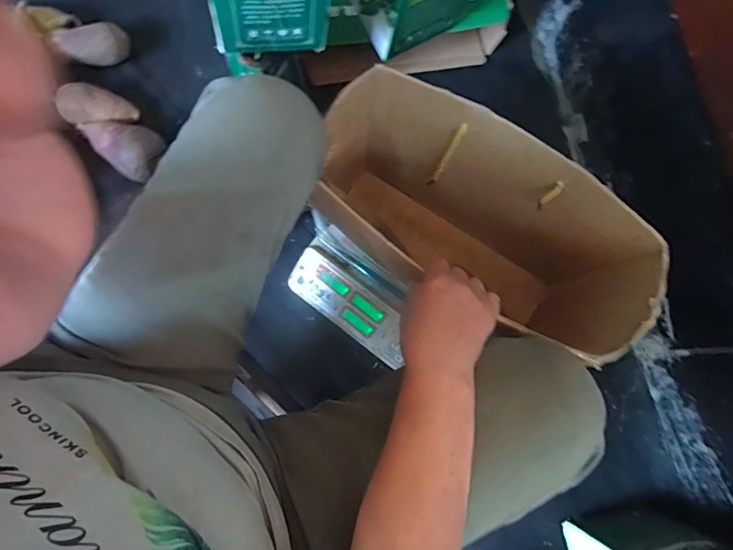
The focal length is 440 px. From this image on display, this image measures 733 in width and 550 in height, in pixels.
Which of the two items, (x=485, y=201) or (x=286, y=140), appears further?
(x=485, y=201)

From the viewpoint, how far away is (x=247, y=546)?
0.31 m

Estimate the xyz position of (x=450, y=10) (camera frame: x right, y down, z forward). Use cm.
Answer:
(13.0, -41.6, 69.9)

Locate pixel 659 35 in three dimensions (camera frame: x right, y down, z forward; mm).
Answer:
(388, -318, 610)

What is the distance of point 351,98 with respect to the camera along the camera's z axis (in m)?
0.47

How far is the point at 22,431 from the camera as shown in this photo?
219mm

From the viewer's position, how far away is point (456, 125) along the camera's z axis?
19.43 inches

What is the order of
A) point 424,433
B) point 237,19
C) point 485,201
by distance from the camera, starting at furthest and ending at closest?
point 485,201, point 237,19, point 424,433

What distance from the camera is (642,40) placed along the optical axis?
0.64 m

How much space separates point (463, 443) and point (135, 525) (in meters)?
0.23

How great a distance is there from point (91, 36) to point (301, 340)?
2.195 feet

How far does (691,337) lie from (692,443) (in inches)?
6.69

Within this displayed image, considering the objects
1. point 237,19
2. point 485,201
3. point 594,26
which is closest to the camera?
point 237,19

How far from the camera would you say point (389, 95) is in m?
0.48

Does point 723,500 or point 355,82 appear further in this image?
point 723,500

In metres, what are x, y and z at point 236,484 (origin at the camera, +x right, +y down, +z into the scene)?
(-0.099, 0.158, 0.325)

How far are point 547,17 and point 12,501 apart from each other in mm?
994

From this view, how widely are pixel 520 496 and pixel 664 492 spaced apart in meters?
0.53

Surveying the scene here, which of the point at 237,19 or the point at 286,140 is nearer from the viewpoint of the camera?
the point at 286,140

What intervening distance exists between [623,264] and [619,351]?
0.413 feet

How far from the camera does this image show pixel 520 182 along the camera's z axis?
0.53 meters

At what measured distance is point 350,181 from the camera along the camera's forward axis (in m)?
0.70

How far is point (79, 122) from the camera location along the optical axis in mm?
753
